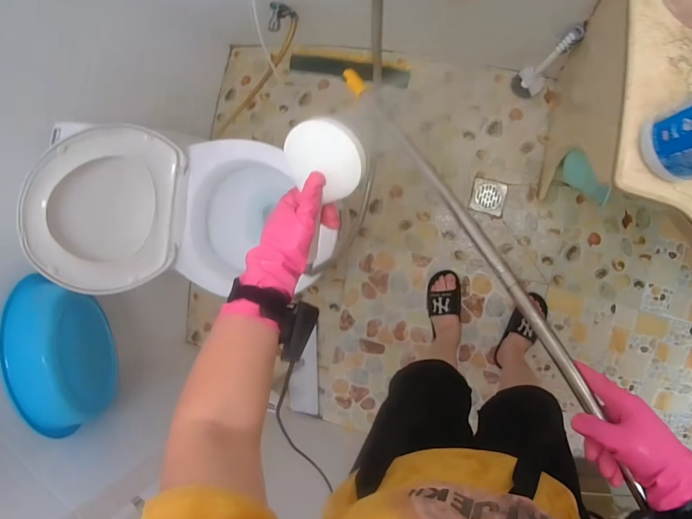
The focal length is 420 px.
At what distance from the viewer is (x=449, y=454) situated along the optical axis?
16.80 inches

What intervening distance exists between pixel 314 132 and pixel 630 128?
0.333 meters

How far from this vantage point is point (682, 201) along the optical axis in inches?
13.11

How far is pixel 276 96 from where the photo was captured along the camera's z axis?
1.279 m

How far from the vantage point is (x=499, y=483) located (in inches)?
13.71

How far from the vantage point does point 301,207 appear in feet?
1.535

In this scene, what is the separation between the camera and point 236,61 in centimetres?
130.4

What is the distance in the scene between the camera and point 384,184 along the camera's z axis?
1203 mm

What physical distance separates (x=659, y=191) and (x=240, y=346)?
45.2 centimetres

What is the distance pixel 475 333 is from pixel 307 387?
0.570m

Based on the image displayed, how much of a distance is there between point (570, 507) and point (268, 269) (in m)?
0.418

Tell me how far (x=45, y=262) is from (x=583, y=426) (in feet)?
2.945

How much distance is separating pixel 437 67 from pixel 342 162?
0.850 metres

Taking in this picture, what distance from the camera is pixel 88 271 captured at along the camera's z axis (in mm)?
765

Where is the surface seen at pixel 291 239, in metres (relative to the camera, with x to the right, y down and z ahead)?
(-0.061, -0.022, 0.469)

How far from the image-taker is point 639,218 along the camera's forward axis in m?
0.969

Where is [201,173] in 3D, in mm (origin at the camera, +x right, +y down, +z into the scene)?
(-351, -210, 969)

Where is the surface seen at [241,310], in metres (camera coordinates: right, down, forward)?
(-0.107, 0.051, 0.418)
